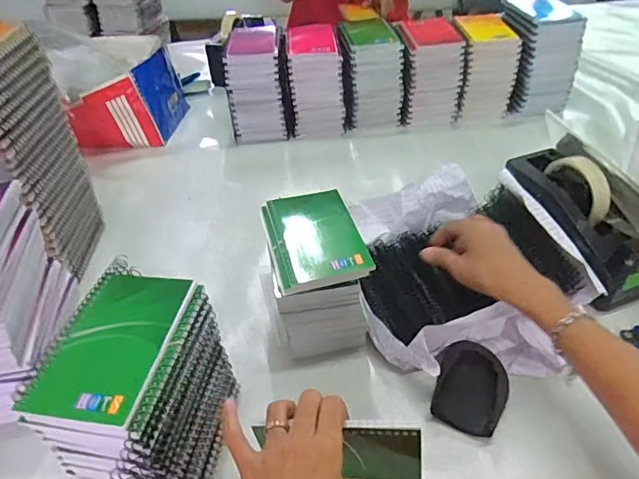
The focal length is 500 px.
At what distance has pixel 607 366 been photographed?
0.369m

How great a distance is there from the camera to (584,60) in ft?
3.364

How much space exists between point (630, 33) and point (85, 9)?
118.1cm

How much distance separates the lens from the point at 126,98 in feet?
2.671

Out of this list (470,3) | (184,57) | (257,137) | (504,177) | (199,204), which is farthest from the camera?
(470,3)

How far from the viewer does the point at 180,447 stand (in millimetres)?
389

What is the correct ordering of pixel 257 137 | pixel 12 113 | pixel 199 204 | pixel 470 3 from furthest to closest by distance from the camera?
pixel 470 3, pixel 257 137, pixel 199 204, pixel 12 113

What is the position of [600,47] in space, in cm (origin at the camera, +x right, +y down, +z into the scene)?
(63.7, -43.5, 113.3)

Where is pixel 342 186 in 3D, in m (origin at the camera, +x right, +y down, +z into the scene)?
(0.036, -0.082, 0.776)

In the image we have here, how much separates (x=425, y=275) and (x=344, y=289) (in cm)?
15.6

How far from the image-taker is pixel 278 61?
30.90 inches

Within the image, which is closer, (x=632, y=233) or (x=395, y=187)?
(x=632, y=233)

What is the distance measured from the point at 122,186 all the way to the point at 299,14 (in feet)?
2.155

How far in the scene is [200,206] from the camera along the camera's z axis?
75.2cm

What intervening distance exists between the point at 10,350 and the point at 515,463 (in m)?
0.448

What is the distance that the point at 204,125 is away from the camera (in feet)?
2.999

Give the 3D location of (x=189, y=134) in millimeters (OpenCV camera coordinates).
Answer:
(-234, -188, 899)

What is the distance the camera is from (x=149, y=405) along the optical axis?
0.342 metres

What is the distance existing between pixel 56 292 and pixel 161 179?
321 mm

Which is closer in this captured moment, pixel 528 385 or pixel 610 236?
pixel 528 385

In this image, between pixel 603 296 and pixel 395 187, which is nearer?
pixel 603 296

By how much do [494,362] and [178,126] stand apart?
68.7cm

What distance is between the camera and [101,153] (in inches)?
32.91
